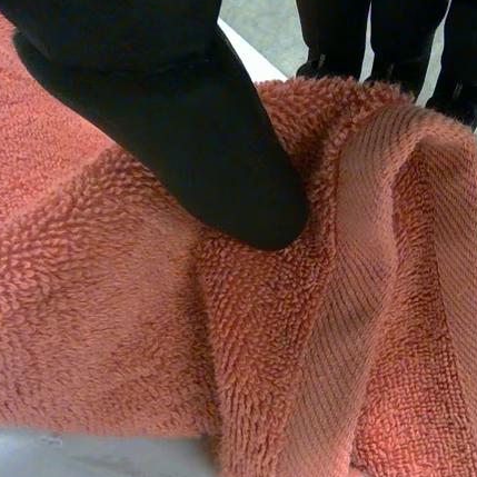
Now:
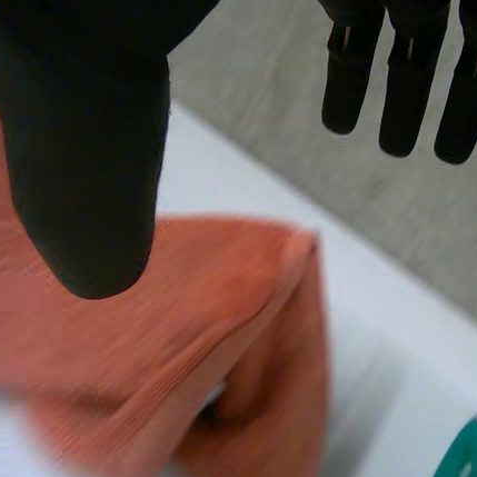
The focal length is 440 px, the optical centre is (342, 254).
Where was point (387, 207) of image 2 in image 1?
out of view
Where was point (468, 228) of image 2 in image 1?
out of view
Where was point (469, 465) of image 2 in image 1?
out of view
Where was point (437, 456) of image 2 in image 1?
out of view
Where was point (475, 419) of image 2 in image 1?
out of view
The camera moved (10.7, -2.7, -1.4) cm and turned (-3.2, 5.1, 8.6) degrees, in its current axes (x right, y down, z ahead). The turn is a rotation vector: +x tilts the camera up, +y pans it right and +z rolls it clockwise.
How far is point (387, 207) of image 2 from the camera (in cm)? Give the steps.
Match in image 1: out of view, so can't triangulate
Depth by eye ≈ 56.8 cm
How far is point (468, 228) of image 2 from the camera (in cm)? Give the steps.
Match in image 1: out of view, so can't triangulate
Depth by eye ≈ 53.6 cm
